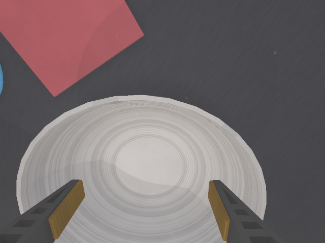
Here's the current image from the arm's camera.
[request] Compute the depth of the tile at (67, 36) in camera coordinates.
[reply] 0.142 metres
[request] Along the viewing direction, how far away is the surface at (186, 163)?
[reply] 0.182 metres
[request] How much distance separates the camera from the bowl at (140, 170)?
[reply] 0.186 metres
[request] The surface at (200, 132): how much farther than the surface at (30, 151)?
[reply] 0.041 metres
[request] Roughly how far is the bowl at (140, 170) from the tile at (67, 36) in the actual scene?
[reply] 0.156 metres
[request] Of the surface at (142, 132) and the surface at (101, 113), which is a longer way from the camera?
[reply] The surface at (142, 132)
